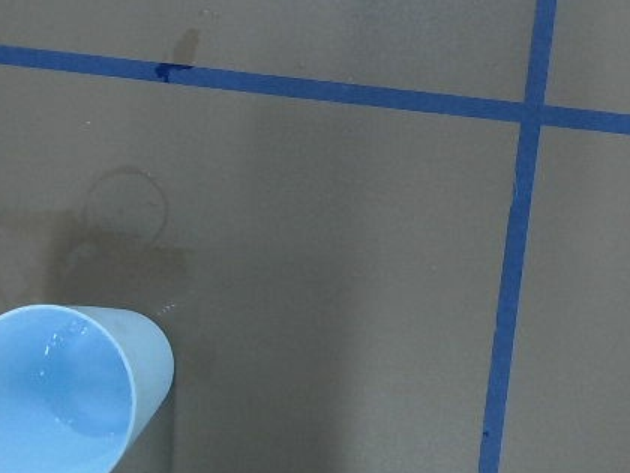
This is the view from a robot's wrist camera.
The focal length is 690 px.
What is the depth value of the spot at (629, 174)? 329 mm.
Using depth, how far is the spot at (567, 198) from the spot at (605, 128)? 39 mm.
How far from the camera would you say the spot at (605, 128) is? 329 mm.
